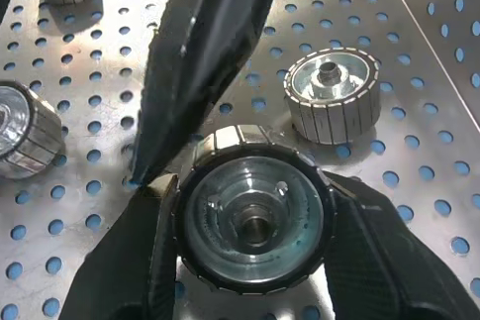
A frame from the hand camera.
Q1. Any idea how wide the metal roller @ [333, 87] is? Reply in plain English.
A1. Looks like 0.033 metres.

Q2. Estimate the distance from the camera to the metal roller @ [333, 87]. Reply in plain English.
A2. It's 0.144 metres away.

